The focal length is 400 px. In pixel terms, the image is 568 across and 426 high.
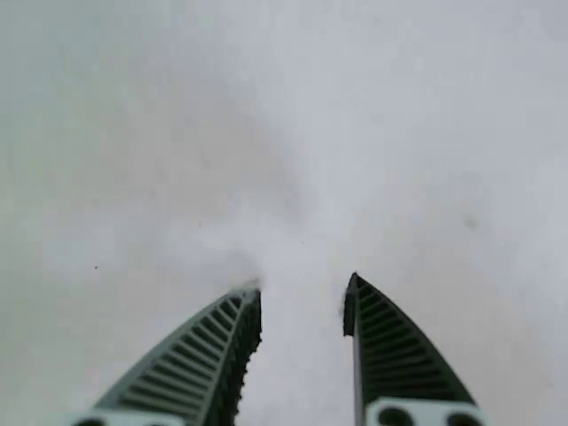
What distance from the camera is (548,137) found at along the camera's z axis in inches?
6.45

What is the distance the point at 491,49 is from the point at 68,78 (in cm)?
15.8

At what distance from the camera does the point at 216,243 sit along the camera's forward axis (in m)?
0.150

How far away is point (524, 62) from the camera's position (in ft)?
0.526

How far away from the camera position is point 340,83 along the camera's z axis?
15.2 centimetres

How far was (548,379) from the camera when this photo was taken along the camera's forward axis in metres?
0.172

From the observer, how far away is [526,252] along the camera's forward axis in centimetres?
16.6

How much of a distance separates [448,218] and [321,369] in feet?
0.258

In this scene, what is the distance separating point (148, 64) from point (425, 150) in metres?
0.108

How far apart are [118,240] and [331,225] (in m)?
0.079

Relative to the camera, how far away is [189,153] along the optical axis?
14.6 centimetres

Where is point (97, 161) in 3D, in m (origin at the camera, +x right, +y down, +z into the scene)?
(-0.066, -0.019, 0.142)

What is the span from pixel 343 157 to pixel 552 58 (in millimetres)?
95

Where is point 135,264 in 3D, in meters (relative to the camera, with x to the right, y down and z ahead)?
(-0.054, 0.018, 0.147)

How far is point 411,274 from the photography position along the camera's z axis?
161mm

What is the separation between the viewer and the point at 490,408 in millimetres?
169

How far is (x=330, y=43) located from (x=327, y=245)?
0.076 metres

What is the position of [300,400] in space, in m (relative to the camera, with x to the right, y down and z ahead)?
(0.006, 0.073, 0.159)
